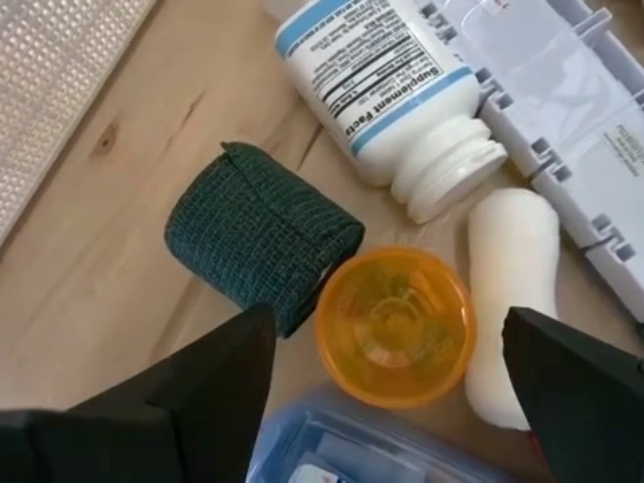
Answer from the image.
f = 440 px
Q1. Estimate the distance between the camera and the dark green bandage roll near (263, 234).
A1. Its depth is about 0.138 m.

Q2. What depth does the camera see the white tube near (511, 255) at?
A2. It's about 0.139 m away.

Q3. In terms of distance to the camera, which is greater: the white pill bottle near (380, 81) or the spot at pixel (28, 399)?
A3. The spot at pixel (28, 399), I'd say.

